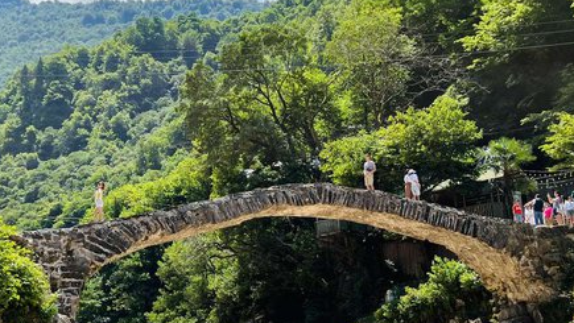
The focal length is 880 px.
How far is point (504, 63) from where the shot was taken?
1449 inches

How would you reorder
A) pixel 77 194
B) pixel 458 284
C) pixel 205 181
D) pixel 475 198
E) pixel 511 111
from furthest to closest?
pixel 77 194 → pixel 205 181 → pixel 511 111 → pixel 475 198 → pixel 458 284

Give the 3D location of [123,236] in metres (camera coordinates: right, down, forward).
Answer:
(-3.17, 1.45, 16.84)

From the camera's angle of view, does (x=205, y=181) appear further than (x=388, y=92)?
Yes

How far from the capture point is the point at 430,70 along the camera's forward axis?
37.2m

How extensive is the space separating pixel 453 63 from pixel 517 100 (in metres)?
3.09

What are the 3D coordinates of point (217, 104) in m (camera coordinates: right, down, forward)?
(-2.72, -2.20, 34.20)

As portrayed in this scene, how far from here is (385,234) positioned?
31223mm

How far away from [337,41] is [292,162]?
523 centimetres

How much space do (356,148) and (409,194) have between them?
7.90 metres

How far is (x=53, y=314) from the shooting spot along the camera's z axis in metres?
12.6

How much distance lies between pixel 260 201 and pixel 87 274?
14.8 feet

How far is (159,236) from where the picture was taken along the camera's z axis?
57.2 ft

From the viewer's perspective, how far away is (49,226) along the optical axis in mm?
71631

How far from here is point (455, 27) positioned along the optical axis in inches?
1600

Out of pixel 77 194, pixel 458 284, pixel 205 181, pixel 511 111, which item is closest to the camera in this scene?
pixel 458 284

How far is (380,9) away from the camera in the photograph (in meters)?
38.6

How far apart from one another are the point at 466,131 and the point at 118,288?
24.1 meters

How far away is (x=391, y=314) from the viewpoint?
26433 mm

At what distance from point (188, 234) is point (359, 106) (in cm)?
1977

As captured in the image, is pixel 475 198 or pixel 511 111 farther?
pixel 511 111

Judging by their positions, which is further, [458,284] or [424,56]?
[424,56]

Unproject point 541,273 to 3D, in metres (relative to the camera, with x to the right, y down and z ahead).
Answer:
(6.27, 2.77, 21.72)
